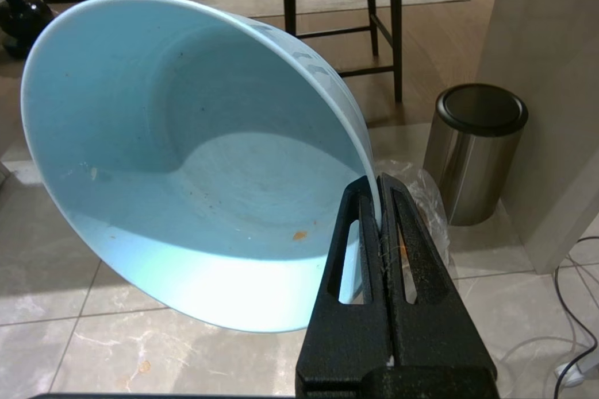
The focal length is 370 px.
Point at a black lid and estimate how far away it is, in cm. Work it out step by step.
Pixel: (480, 109)
Edge pixels: (437, 110), (527, 110)
Apparent size = 527 - 437 = 90 px
Physical size ≈ 19.8 cm
Depth = focal length · physical size / apparent size = 370 · 19.8 / 90 = 81.4 cm
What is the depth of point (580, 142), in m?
0.695
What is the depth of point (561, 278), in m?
0.884
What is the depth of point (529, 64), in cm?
82.7
